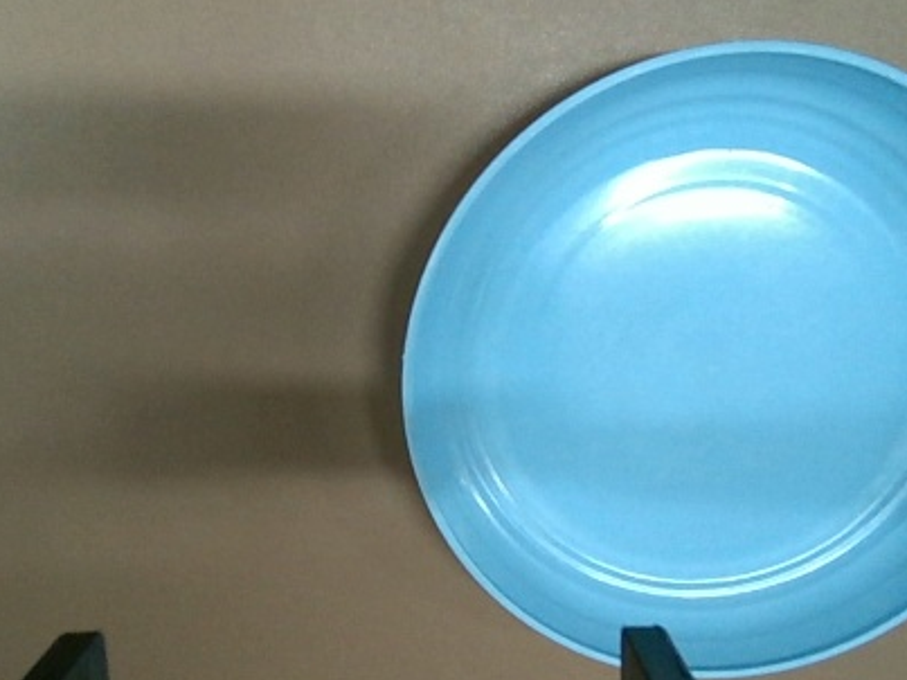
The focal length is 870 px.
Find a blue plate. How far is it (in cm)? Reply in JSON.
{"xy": [737, 354], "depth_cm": 27.6}
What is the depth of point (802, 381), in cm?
27.8
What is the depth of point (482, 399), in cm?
27.6
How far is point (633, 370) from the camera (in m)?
0.278
